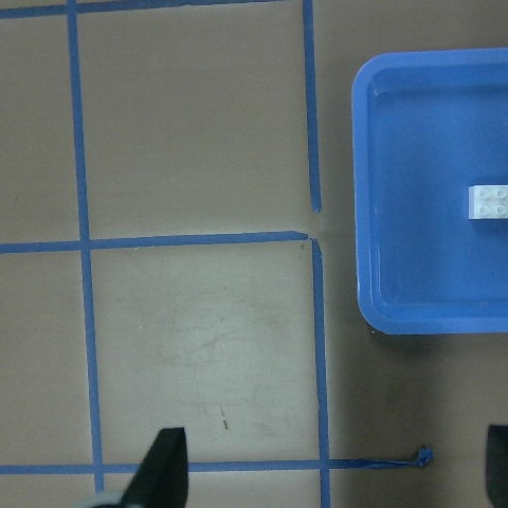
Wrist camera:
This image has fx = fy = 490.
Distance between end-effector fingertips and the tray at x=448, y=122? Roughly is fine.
0.40 m

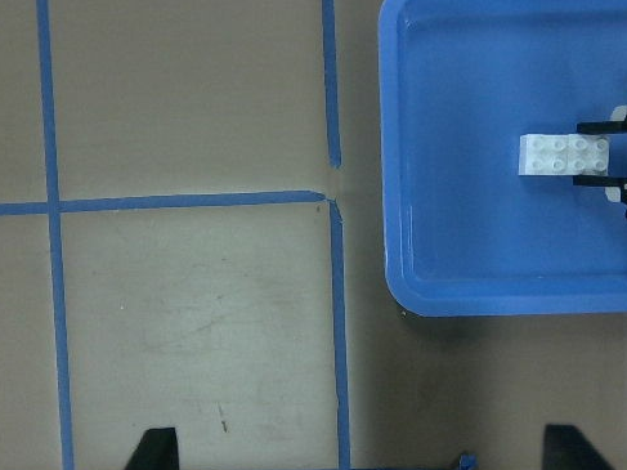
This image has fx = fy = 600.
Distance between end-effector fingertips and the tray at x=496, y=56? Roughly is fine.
0.40 m

